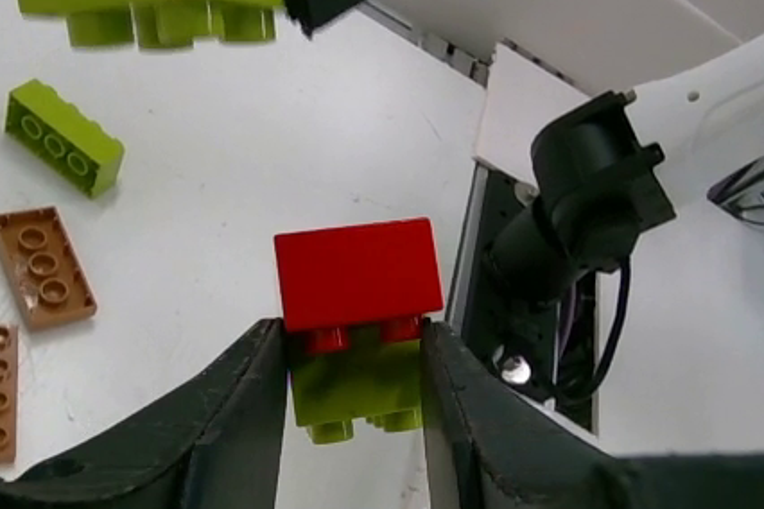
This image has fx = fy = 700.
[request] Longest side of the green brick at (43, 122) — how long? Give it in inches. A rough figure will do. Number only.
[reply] 3
